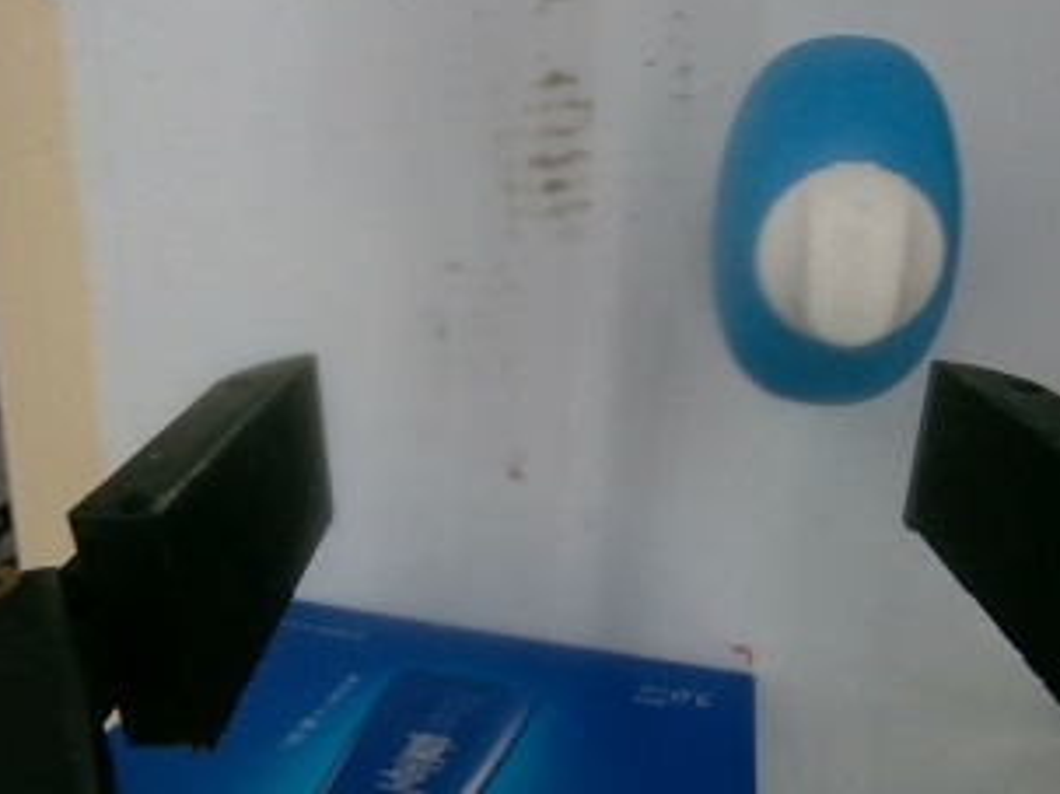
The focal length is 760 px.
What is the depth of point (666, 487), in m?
0.349
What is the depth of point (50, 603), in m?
0.062
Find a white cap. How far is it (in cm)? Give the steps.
Position in the image: (848, 260)
Edge pixels: (784, 319), (915, 188)
Apparent span = √((915 - 784)² + (319 - 188)²) = 185 px
Real span ≈ 3.3 cm
Distance = focal length · real span / apparent span = 760 · 3.3 / 185 = 13.6 cm
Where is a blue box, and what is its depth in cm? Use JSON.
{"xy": [397, 704], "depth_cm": 31.7}
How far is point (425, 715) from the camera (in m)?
0.311
